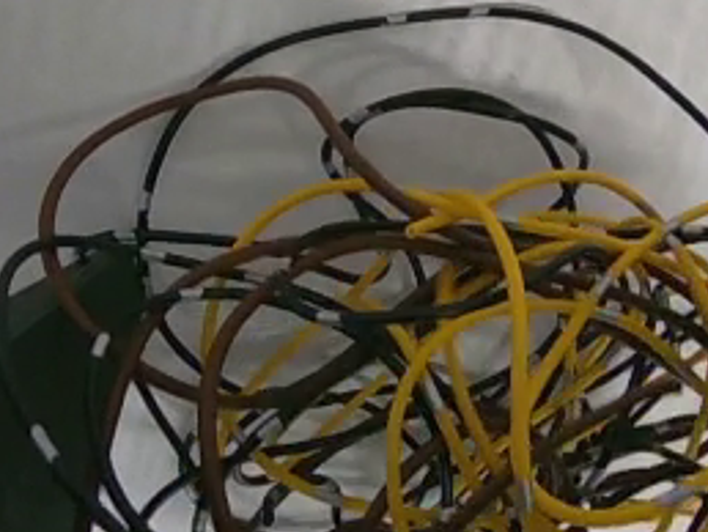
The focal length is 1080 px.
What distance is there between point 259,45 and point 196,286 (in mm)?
34

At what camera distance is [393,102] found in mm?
156

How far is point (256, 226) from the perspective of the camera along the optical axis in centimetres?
15.7

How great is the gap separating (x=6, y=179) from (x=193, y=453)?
0.170ft

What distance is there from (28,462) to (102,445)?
0.078 feet

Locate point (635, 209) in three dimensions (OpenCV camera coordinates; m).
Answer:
(0.046, -0.009, 0.174)

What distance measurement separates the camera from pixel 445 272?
157 mm

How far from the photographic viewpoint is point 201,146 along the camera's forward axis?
15.2 cm

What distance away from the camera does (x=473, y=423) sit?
15.6 centimetres

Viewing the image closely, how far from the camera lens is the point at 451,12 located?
154mm

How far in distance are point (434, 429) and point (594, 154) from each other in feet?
0.16

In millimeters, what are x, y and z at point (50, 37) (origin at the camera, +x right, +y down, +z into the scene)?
(-40, -30, 142)

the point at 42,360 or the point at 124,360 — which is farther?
the point at 124,360

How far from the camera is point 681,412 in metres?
0.18

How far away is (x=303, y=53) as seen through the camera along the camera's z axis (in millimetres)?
151

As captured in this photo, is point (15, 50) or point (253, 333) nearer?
point (15, 50)

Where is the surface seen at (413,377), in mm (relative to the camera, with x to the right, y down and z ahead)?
(8, 15, 153)

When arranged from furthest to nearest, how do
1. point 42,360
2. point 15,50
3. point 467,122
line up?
point 467,122 > point 15,50 > point 42,360

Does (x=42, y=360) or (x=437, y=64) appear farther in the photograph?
(x=437, y=64)

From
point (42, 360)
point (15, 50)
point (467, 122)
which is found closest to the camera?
point (42, 360)

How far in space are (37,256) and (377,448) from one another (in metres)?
0.06

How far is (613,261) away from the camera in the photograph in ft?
0.51
